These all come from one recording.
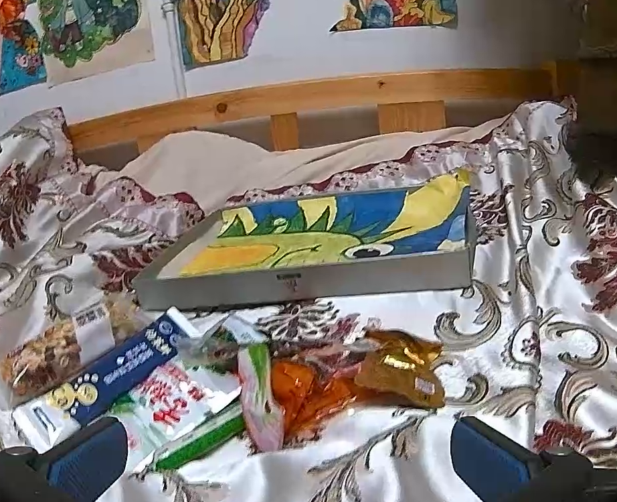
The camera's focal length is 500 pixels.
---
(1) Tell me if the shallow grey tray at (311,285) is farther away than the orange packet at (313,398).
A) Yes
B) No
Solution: A)
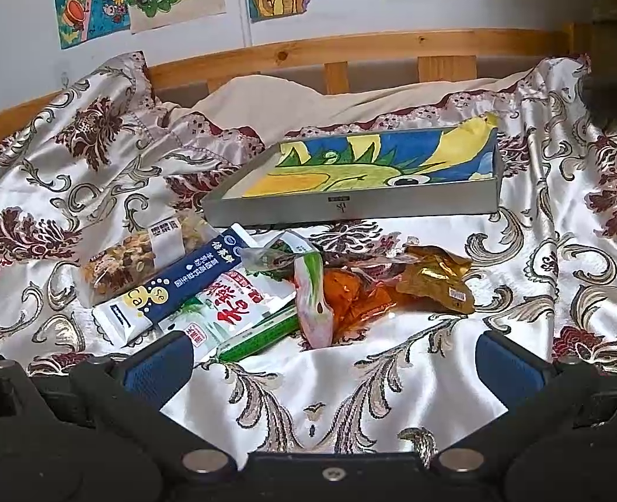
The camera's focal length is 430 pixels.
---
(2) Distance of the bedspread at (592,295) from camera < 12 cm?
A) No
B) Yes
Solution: A)
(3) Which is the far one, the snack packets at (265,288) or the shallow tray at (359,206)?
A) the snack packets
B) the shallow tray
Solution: B)
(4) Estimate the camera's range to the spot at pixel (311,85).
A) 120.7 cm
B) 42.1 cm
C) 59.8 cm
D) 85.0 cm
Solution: D)
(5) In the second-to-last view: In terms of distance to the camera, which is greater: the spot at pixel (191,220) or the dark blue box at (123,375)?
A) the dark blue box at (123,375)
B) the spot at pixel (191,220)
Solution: B)
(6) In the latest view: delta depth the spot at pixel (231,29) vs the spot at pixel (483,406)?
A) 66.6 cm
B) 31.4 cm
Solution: A)
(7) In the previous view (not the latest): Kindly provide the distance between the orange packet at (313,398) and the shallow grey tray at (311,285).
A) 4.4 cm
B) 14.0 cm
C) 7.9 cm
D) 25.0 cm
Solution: B)
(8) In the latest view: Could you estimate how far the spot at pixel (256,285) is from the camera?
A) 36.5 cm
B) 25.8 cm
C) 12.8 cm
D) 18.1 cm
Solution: A)
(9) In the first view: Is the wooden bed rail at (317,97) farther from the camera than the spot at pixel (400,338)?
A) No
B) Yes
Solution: B)
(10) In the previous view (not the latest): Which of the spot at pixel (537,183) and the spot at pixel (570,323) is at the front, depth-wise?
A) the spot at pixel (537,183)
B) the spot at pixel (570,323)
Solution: B)
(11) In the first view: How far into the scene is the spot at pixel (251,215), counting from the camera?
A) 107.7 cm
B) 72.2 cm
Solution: B)
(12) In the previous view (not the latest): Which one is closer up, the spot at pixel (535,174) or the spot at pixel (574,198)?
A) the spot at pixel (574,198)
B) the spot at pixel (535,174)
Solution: A)
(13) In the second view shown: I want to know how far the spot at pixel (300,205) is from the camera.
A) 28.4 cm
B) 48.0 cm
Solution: B)
